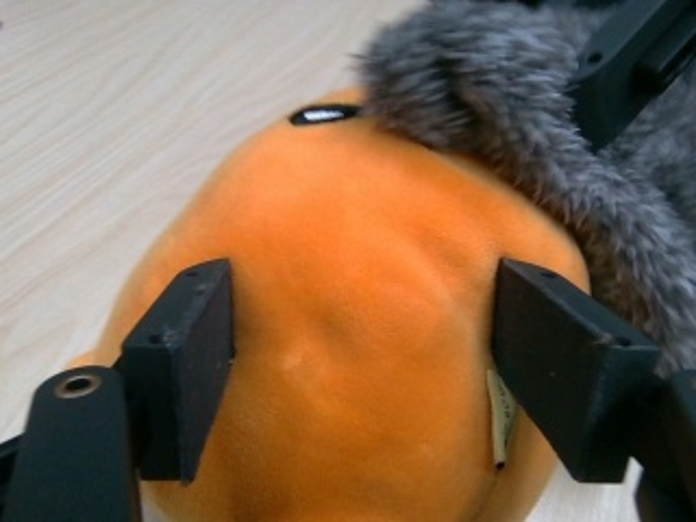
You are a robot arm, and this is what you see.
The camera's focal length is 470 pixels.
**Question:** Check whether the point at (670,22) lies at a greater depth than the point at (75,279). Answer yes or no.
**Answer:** no

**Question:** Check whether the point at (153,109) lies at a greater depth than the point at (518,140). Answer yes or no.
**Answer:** yes

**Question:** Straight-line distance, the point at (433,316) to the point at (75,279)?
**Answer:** roughly 17 cm

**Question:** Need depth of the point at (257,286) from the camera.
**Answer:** Estimated at 10 cm.

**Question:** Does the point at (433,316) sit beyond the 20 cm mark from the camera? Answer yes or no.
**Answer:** no

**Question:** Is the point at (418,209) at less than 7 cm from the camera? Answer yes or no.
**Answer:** no

